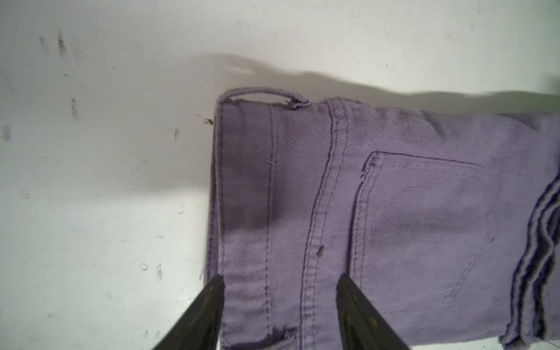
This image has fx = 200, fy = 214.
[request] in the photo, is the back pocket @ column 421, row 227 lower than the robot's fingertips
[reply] No.
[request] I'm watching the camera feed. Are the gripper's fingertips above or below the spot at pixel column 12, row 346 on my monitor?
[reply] Above.
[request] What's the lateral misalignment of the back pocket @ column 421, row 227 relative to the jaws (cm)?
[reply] Right: 10.4 cm.
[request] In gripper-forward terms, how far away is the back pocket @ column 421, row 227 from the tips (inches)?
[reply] Approximately 1.9 in.
